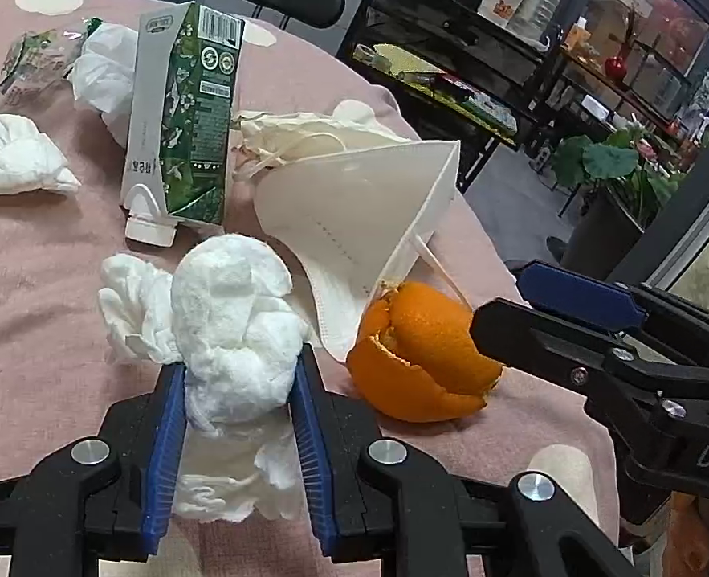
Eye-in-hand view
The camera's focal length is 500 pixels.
The distance between the lens and the crumpled white tissue wad at 234,320 is 113 millimetres.
From the lens, the spot at pixel 381,296 is about 230 millimetres away.
The nearer to the camera, of the spot at pixel 539,206 and the spot at pixel 0,358, is the spot at pixel 0,358.
The camera sees the spot at pixel 286,410 at a depth of 119 millimetres.
The camera sees the spot at pixel 608,112 at a depth of 3420 millimetres.
Measured in 3D, the distance from the spot at pixel 381,296 to the crumpled white tissue wad at 234,320 is 124 millimetres.
